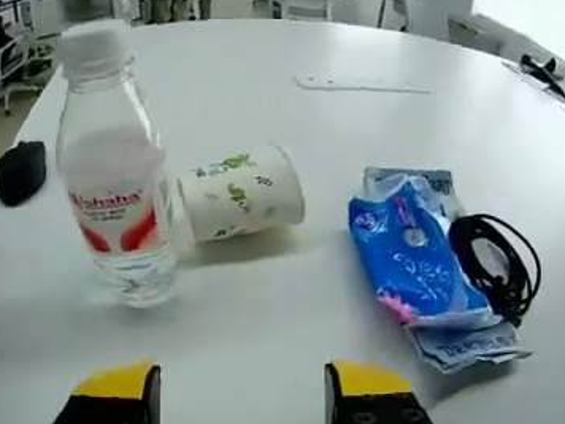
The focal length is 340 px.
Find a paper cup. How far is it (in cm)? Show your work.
Pixel: (237, 191)
Edges: (185, 214), (297, 179)
Span in the image = sqrt((297 - 185)**2 + (214 - 179)**2) = 117 px
Physical span ~ 8.3 cm
Depth = focal length * physical span / span in the image = 340 * 8.3 / 117 = 24.1 cm
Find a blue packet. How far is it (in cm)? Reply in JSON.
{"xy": [411, 262], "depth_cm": 22.6}
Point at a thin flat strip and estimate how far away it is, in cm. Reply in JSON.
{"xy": [361, 84], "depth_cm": 53.9}
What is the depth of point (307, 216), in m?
0.29
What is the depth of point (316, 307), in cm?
22.8
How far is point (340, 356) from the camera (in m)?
0.20
